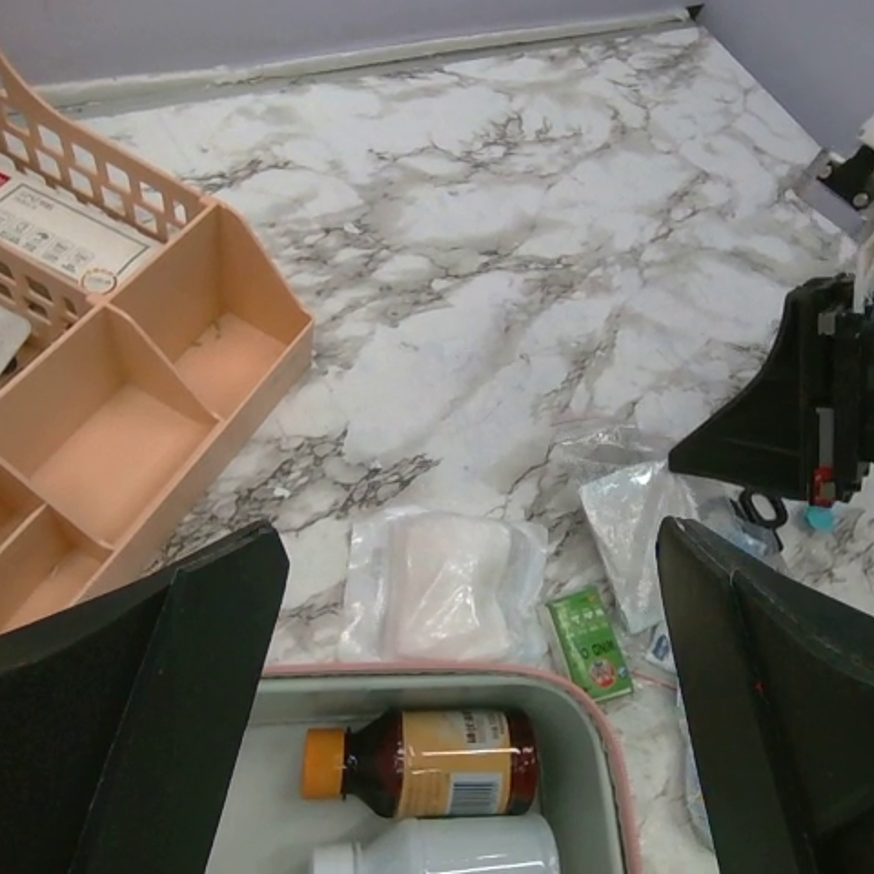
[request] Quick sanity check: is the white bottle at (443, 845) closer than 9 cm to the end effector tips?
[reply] no
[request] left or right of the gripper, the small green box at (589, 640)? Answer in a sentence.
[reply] Horizontally, the small green box at (589, 640) is offset from the gripper to the right.
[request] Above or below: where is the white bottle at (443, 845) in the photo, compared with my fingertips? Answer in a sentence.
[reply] The white bottle at (443, 845) appears below the fingertips in the photo.
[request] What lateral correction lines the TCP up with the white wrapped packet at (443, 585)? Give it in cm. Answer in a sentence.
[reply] The side-to-side move that centers the gripper on the white wrapped packet at (443, 585) is 2.3 cm left.
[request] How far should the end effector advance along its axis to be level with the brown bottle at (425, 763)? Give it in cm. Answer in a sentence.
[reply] Counting only the direction the gripper points, the brown bottle at (425, 763) is ahead of the jaw tips by 0.8 cm.
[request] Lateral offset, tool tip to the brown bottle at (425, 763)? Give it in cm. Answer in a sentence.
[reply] Compared with the fingertips, the brown bottle at (425, 763) sits off to the side by 2.6 cm left.
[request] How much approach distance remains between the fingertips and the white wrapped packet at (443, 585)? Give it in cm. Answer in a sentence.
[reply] Projected onto the approach axis, the distance from the fingertips to the white wrapped packet at (443, 585) comes to 9.7 cm.
